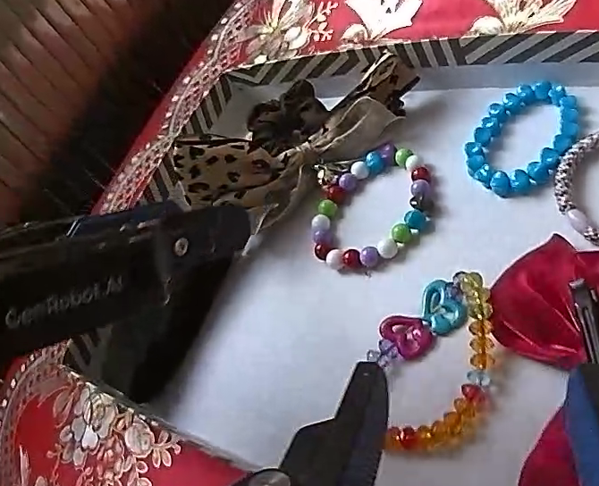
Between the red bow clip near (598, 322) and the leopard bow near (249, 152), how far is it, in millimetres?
It comes to 198 millimetres.

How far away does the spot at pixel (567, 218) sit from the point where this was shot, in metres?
Maybe 0.211 metres.

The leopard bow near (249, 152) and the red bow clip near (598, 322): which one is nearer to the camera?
I'd say the red bow clip.

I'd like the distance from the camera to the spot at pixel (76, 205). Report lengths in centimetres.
The depth is 59.1 centimetres.

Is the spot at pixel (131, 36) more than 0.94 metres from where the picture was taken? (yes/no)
No.

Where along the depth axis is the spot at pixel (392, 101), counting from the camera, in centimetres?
Maybe 29.4 centimetres.

